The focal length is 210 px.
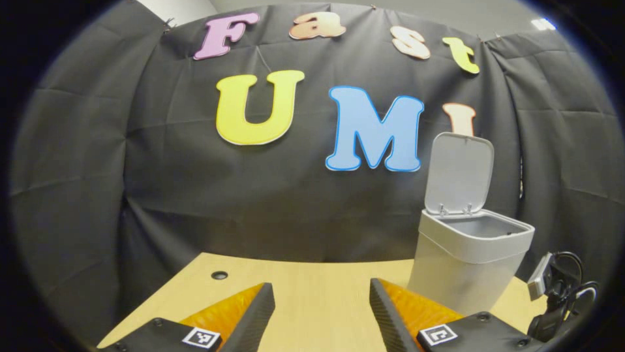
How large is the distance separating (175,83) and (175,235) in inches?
23.68

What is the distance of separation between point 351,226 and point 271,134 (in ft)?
1.24

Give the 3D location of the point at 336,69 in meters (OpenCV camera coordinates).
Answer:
(0.069, -0.365, 0.553)

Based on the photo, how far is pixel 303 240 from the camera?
598mm

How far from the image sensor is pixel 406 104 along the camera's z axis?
56.3 cm

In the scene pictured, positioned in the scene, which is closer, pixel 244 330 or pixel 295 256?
pixel 244 330

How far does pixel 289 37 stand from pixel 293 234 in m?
0.72

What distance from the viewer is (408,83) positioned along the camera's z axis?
56.0 centimetres

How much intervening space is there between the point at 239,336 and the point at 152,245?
814 millimetres

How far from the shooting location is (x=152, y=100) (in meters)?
0.54

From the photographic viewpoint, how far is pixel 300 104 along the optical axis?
564mm

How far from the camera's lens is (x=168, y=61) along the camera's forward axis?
1.755 feet

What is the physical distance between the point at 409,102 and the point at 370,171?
280 mm

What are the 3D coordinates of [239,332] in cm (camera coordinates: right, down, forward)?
(-3.5, 8.1, 6.6)

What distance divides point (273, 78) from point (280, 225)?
50.0 centimetres

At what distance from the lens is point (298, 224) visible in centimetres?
59.4

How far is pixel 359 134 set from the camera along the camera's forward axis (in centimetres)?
56.9

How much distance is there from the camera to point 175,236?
59.0cm

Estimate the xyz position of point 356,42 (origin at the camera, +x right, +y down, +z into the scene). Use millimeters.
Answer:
(138, -497, 542)

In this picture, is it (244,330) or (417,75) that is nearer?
(244,330)

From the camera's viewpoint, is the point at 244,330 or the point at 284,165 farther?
the point at 284,165
